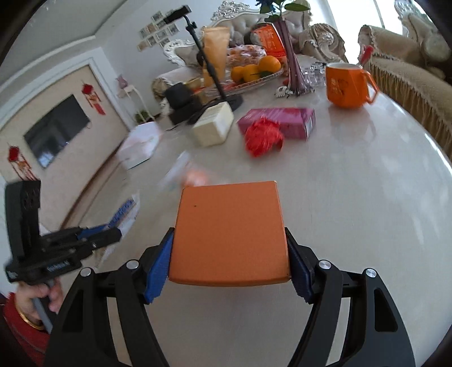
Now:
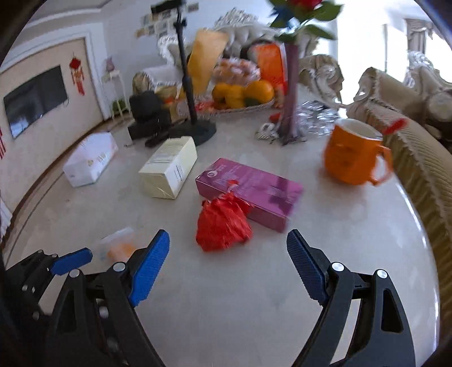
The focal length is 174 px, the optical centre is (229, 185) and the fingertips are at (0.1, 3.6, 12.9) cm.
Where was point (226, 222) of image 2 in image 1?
[264, 132]
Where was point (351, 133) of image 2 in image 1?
[338, 69]
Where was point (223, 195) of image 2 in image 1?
[258, 120]
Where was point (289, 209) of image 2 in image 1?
[305, 119]
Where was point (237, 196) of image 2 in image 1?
[268, 119]
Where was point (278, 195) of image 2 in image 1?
[296, 115]
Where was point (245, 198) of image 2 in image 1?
[273, 120]
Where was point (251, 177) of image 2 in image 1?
[275, 111]
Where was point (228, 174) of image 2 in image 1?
[259, 114]
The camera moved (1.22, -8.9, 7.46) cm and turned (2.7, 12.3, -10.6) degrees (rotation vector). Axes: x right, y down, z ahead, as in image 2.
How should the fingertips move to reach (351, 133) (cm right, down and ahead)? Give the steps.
In image 1: (338, 69)
Lens distortion: too large to triangulate
Depth by eye: about 17.6 cm
Right of the camera: about 15.9 cm
Down from the camera: about -6.7 cm
Offset = (right, down, depth) - fingertips = (15.9, -6.7, 17.6) - (0.1, 3.6, 12.9) = (15.8, -10.3, 4.7) cm
If I closed now, would that point be between the fingertips? no
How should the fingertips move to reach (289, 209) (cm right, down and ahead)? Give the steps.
In image 1: (305, 119)
Lens distortion: too large to triangulate
Depth by eye: about 16.6 cm
Right of the camera: about 6.0 cm
Down from the camera: about 2.4 cm
Offset = (right, down, depth) - fingertips = (6.0, 2.4, 16.6) - (0.1, 3.6, 12.9) = (5.9, -1.2, 3.7) cm
If I closed now, would that point be between the fingertips? no
